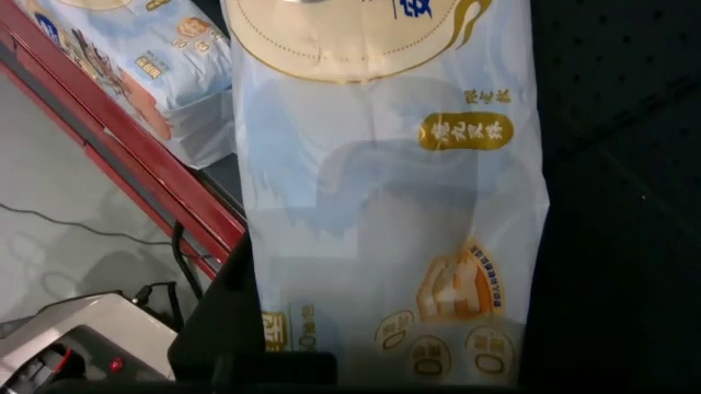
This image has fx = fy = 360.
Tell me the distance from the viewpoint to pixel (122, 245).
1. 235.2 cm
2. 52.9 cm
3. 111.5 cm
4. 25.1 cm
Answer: 3
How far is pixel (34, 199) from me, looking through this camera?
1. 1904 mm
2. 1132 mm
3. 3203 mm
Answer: 2
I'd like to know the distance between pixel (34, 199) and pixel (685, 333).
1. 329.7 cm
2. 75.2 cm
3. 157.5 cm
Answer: 3
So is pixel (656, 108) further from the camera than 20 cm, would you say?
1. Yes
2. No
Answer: 1
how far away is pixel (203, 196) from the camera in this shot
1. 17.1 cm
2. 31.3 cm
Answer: 2
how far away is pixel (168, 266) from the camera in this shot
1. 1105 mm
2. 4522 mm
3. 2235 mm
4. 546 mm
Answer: 1
